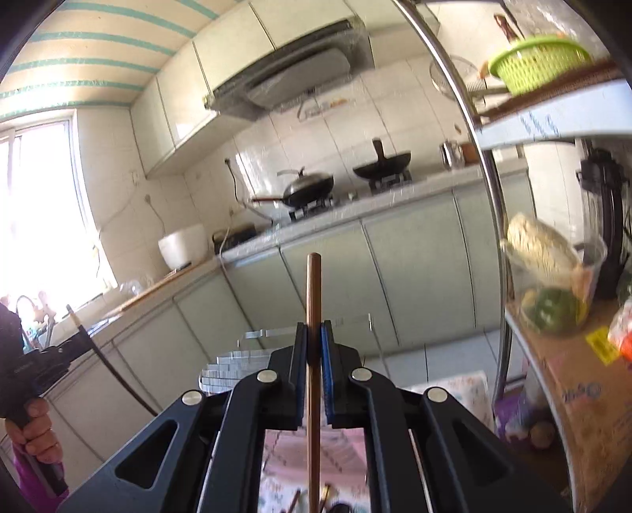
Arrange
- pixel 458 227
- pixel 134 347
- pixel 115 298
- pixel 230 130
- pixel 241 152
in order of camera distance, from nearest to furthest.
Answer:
1. pixel 134 347
2. pixel 458 227
3. pixel 115 298
4. pixel 230 130
5. pixel 241 152

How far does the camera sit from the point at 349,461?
0.870ft

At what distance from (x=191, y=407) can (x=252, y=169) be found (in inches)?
68.77

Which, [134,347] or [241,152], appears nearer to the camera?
[134,347]

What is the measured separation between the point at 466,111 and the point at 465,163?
0.795 metres

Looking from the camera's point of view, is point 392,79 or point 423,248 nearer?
point 423,248

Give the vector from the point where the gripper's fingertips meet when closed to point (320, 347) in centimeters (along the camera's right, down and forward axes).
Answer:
(0.2, 0.1, -1.7)

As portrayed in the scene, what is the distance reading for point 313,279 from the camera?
0.119m

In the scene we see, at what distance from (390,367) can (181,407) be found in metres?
1.196

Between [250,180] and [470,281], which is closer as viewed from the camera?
[470,281]

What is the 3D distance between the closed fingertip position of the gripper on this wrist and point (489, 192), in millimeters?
485

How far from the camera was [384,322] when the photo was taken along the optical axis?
3.589 ft

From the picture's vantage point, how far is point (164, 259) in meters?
1.359

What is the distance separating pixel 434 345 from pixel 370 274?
1.655 feet

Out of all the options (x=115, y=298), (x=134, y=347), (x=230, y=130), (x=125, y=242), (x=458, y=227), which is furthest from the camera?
(x=230, y=130)

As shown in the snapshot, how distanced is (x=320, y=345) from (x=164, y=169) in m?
1.897

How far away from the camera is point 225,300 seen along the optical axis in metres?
1.226

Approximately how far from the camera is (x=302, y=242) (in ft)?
3.485

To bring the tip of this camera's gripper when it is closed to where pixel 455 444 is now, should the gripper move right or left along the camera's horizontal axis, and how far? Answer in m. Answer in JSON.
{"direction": "right", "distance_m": 0.038}

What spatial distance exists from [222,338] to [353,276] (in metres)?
0.713

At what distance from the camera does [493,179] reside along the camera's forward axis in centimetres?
36.9

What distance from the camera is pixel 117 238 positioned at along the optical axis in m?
1.148

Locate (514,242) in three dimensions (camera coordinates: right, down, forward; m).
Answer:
(0.391, -0.052, 0.356)

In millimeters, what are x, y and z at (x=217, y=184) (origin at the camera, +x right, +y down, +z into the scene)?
(-752, -654, 1712)

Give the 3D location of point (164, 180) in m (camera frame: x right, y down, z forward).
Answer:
(-1.189, -0.698, 1.576)

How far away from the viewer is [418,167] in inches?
50.16

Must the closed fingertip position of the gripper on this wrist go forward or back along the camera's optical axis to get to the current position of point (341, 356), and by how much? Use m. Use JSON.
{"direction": "back", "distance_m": 0.035}
